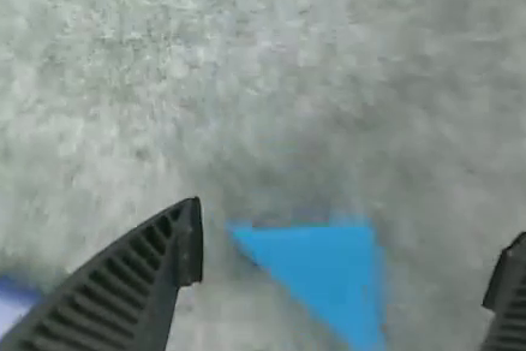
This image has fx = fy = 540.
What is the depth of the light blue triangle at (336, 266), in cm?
13.1
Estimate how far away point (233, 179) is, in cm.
14.0
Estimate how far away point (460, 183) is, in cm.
14.2
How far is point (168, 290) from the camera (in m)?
0.106
